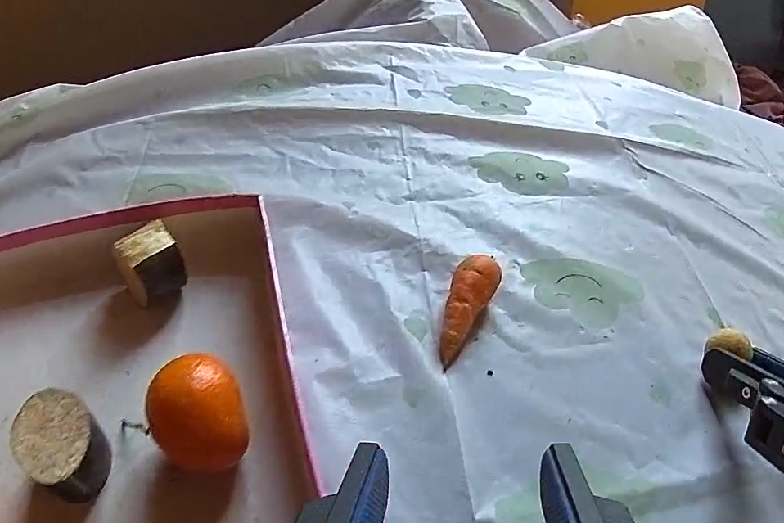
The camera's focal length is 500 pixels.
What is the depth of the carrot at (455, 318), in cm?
23.0
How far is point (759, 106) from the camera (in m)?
1.00
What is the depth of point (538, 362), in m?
0.22
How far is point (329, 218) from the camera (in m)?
0.25
